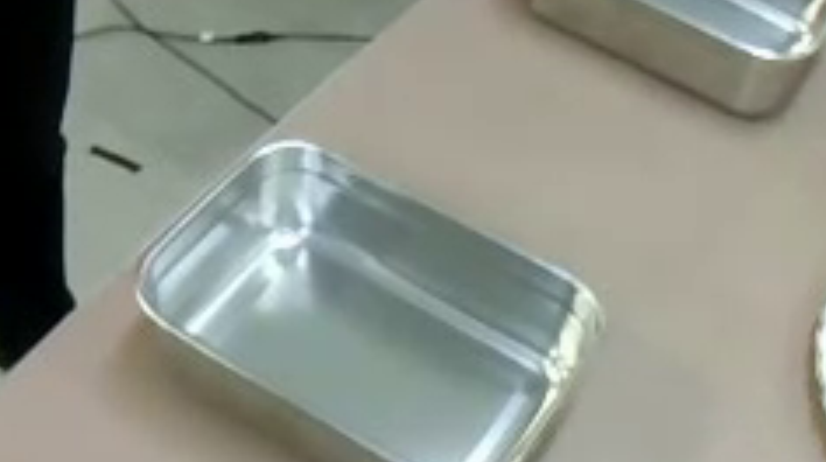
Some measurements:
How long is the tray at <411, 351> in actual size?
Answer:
The overall length of the tray at <411, 351> works out to 185 mm.
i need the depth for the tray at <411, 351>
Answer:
Relative to the camera, the tray at <411, 351> sits at a depth of 577 mm.
